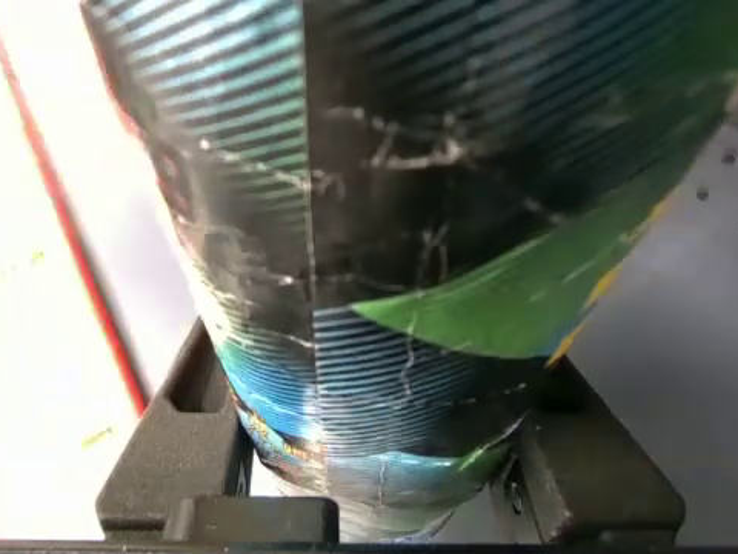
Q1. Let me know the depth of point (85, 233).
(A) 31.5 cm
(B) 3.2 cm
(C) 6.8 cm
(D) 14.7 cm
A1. A

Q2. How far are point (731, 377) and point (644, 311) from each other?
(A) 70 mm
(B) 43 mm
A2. B

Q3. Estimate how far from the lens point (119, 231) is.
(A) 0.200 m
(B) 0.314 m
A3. B

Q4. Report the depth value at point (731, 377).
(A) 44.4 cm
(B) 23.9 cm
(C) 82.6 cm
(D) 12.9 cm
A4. B

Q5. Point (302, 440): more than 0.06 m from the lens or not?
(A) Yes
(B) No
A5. A

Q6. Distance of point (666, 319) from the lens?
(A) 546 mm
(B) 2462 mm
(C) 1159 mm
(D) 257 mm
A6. D

